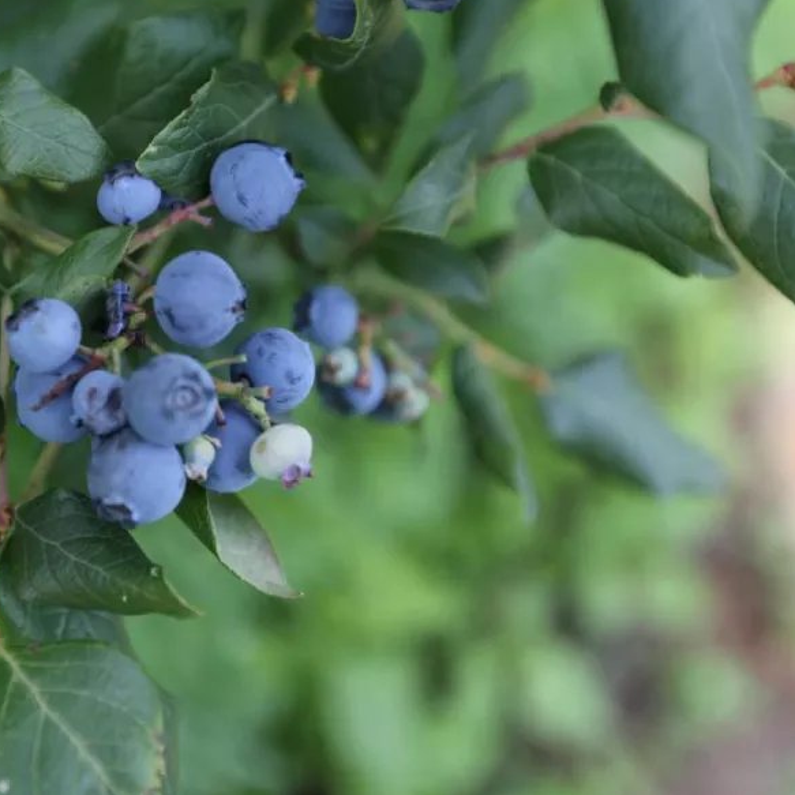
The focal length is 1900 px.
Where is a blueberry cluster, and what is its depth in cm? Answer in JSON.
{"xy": [172, 387], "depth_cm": 27.3}
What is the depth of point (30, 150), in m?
0.30
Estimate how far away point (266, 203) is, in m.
0.30
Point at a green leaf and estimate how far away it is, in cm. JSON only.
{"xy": [690, 6], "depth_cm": 27.6}
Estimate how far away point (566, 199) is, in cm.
33.9
